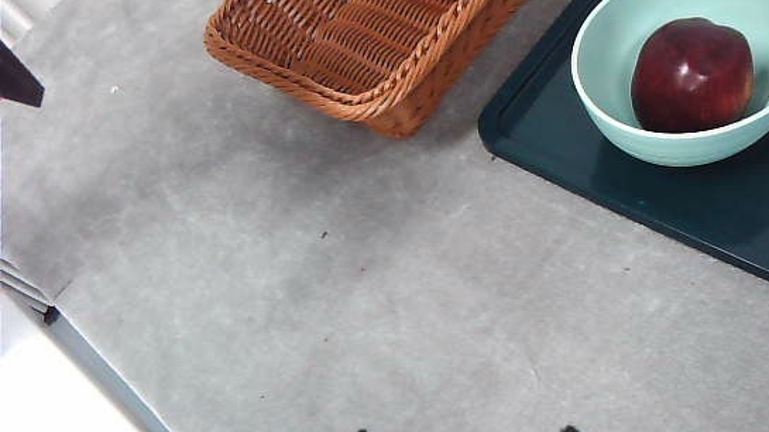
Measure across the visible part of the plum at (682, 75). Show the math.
True size ~ 5.8 cm
Edges: (634, 75), (752, 75)
Size in the image = 752 - 634 = 118 px
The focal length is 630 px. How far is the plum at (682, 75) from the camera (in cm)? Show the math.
Depth = focal length * true size / size in the image = 630 * 5.8 / 118 = 31.0 cm
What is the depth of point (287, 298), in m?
0.406
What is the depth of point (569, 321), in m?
0.343
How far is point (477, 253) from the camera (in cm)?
37.8
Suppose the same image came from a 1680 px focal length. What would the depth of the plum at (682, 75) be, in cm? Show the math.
Depth = focal length * true size / size in the image = 1680 * 5.8 / 118 = 82.6 cm
